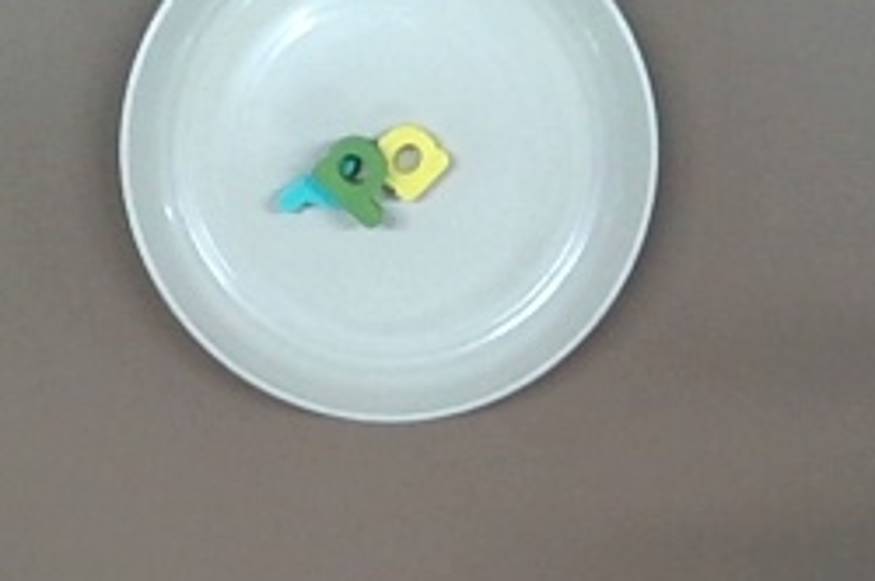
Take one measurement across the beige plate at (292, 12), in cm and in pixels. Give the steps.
Physical size ≈ 20.0 cm
Edge pixels: (117, 152), (659, 152)
Apparent size = 659 - 117 = 542 px
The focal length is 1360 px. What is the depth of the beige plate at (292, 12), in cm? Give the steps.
Distance from the camera = focal length × physical size / apparent size = 1360 × 20.0 / 542 = 50.2 cm
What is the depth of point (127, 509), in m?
0.566
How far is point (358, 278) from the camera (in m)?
0.534
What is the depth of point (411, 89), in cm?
51.3
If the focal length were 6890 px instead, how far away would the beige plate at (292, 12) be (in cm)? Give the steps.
Distance from the camera = focal length × physical size / apparent size = 6890 × 20.0 / 542 = 254.2 cm
